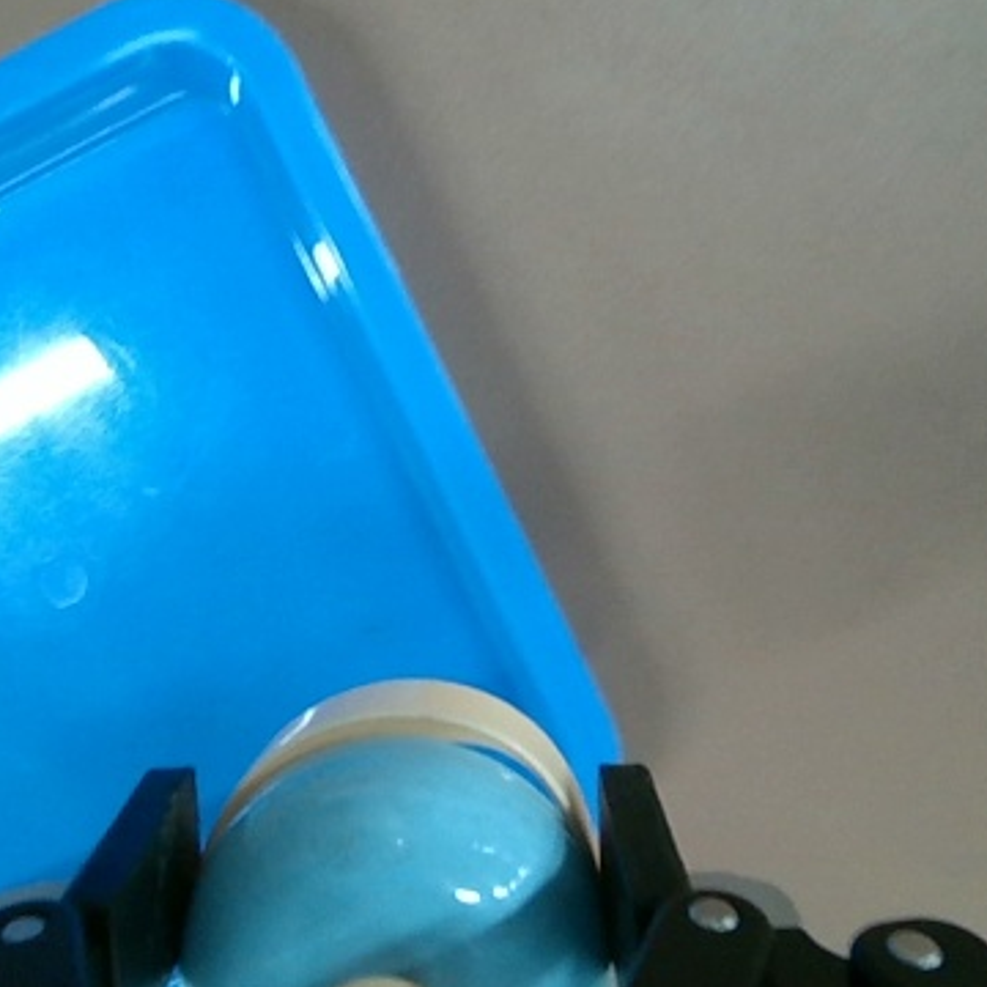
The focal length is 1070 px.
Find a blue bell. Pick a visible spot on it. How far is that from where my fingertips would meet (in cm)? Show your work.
Where the fingertips would meet: at (393, 812), depth ~ 16.4 cm
Blue bell: at (390, 873), depth ~ 12.7 cm
Forward = object depth - fingertip depth = 12.7 - 16.4 = -3.7 cm
Right of the fingertips ~ 0.2 cm
Down from the fingertips ~ -0.6 cm
Distance = sqrt(forward**2 + right**2 + down**2) = sqrt((-3.7)**2 + 0.2**2 + (-0.6)**2) = 3.8 cm
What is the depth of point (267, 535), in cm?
31.8
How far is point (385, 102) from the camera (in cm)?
30.0
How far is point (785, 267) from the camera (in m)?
0.301
